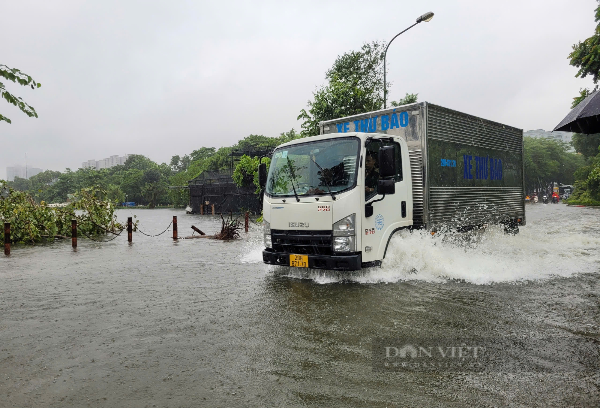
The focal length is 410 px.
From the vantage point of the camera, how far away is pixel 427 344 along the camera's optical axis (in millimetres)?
3955

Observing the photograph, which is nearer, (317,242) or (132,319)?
(132,319)

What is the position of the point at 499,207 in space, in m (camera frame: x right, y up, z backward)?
(4.71, -0.09, -9.77)

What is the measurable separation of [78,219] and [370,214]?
1419cm

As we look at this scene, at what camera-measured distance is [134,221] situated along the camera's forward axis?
3200 cm

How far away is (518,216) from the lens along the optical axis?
10859mm

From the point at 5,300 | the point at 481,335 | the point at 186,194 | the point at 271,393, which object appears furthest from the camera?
the point at 186,194

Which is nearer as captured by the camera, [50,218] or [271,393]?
[271,393]

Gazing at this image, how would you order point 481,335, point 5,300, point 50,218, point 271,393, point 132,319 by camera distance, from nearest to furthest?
point 271,393 < point 481,335 < point 132,319 < point 5,300 < point 50,218

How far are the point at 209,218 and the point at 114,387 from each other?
32.9 meters

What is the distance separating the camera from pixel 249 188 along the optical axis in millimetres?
41500

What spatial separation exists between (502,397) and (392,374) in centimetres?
79

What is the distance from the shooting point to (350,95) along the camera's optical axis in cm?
2277

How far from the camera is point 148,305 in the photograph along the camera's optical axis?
571 cm

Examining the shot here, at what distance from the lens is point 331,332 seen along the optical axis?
4.38 m

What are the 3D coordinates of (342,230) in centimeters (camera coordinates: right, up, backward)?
(64, -40, -618)

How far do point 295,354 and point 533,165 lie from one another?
74.0 m

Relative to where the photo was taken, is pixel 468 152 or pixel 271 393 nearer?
pixel 271 393

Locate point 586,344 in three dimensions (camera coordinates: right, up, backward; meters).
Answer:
(2.72, -1.33, -3.92)

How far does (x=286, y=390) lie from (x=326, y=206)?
11.5ft

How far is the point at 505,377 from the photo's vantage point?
3227mm

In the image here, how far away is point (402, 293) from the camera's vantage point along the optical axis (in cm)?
601

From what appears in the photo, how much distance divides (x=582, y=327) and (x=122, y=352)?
15.5 feet
